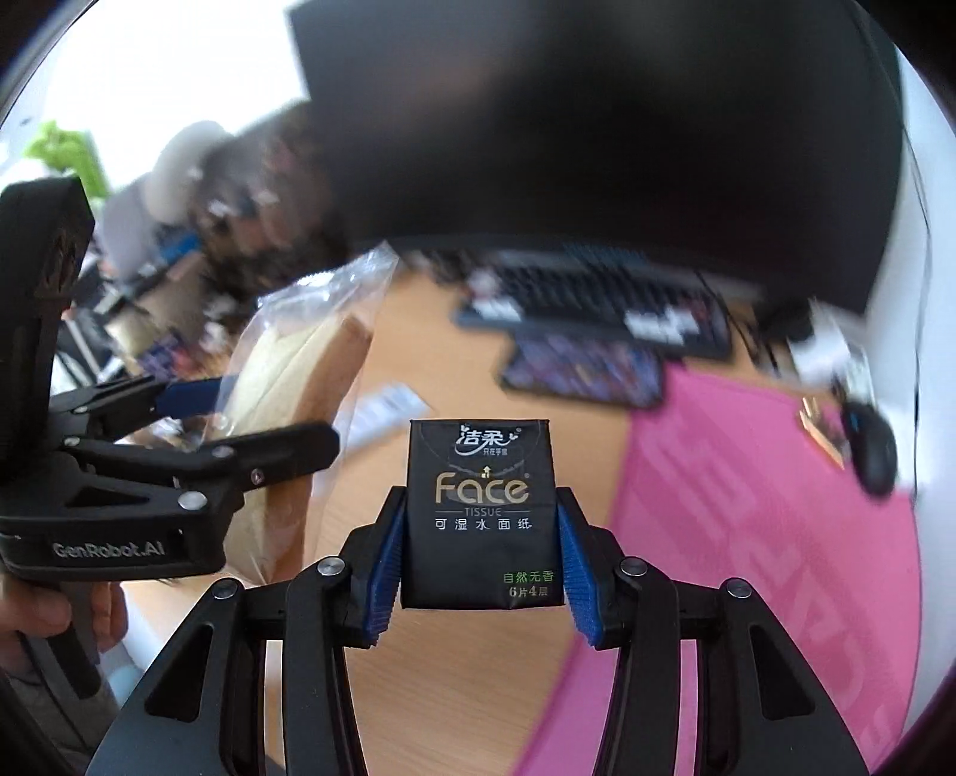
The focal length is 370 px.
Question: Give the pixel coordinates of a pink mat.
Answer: <777, 538>

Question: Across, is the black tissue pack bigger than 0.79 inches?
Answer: Yes.

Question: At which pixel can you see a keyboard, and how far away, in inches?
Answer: <597, 310>, 14.4 inches

